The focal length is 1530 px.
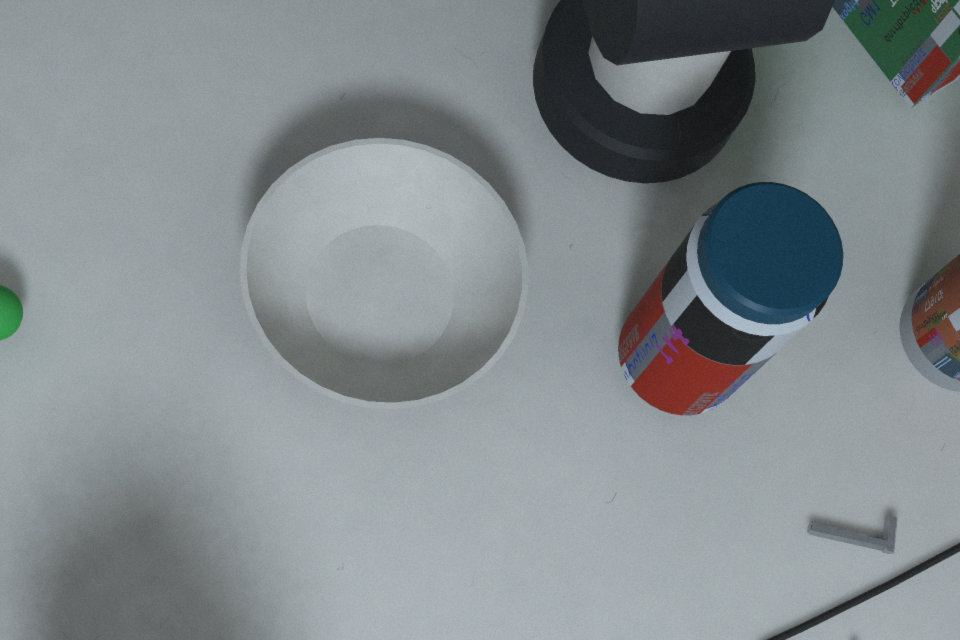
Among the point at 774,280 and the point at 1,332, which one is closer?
the point at 774,280

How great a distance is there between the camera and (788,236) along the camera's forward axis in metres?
0.61

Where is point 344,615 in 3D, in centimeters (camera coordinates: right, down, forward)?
(-6.1, 13.2, 68.1)

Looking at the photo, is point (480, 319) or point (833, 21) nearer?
point (480, 319)

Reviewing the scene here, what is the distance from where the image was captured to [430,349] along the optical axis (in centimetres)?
72.2

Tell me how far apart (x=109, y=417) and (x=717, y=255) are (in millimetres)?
287

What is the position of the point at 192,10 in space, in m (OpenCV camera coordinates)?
(-0.145, -0.156, 0.767)

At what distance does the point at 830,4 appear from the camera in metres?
0.65

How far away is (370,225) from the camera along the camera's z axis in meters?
0.74

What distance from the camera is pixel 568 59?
749 mm

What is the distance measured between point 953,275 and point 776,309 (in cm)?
15.5

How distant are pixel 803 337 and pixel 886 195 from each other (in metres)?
0.09

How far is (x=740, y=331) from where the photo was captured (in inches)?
24.18

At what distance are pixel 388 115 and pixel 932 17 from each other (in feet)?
0.90

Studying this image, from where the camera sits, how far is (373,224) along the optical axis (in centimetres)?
73.9

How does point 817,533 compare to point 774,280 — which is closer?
point 774,280

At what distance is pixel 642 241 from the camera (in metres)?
0.76
